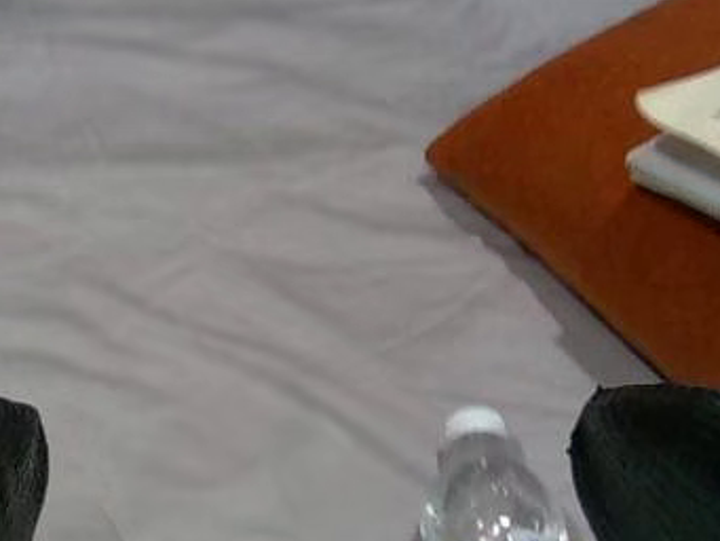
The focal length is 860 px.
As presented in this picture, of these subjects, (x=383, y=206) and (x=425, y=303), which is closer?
(x=425, y=303)

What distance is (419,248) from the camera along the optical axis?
53.3cm

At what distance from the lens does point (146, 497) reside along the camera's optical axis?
393 mm

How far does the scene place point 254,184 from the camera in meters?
0.59

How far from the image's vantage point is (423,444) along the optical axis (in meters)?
0.41

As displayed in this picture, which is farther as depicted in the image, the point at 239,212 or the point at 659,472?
the point at 239,212

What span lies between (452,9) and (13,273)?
17.24 inches

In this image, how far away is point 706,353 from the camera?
0.39m

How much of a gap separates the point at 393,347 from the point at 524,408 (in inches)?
3.06

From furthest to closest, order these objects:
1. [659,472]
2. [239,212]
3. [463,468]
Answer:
[239,212]
[463,468]
[659,472]

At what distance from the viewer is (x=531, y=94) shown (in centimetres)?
53.4

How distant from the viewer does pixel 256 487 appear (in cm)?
39.8

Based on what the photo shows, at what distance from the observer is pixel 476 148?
1.771 feet

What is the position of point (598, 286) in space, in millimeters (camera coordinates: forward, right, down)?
(451, 119, 9)

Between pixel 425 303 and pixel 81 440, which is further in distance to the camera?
pixel 425 303

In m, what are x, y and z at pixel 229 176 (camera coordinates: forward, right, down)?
(0.595, -0.091, -0.065)

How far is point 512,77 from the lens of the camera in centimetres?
67.3

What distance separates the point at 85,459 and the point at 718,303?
0.30 meters

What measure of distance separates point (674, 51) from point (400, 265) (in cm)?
19.0

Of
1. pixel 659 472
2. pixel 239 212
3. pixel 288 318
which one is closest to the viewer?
pixel 659 472

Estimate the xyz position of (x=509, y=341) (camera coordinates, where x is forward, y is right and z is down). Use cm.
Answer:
(46.9, 7.9, 3.8)

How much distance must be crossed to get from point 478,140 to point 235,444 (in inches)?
9.58

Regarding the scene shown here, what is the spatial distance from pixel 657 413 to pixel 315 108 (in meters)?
0.59
